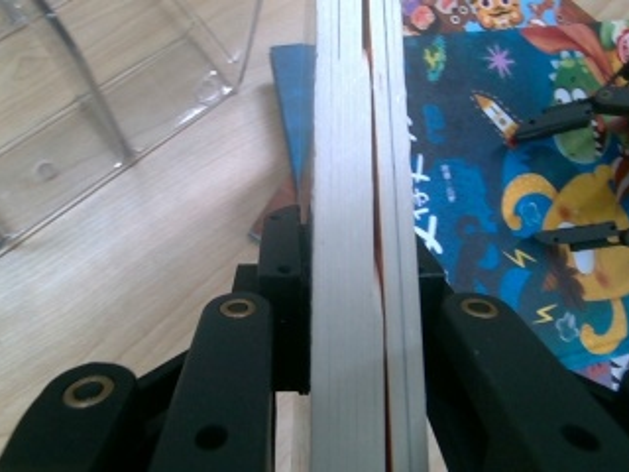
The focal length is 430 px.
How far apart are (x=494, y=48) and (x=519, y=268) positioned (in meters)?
0.140

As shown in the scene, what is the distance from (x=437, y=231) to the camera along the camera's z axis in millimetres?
251

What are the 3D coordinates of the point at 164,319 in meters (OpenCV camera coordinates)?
(-0.084, 0.047, 0.234)

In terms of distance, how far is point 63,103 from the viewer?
0.234 meters

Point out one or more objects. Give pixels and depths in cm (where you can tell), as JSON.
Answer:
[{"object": "book", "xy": [348, 138], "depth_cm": 8.0}, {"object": "clear plastic divider rack", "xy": [20, 128]}]

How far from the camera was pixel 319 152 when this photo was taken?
0.078 meters

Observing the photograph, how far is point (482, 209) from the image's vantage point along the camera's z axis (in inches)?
10.26

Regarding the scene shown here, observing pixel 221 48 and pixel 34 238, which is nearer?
pixel 34 238

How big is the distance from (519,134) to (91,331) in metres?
0.266

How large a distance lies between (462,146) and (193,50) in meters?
0.174

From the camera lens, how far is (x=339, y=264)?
0.242ft

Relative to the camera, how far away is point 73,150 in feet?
0.761

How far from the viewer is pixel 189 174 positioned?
247mm

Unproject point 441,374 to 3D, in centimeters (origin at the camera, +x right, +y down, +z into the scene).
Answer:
(2.2, 2.5, 7.7)

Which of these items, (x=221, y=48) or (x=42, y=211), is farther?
(x=221, y=48)

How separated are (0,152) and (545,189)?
32.0 cm

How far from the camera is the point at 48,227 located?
8.83 inches

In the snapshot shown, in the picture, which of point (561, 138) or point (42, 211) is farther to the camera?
point (561, 138)
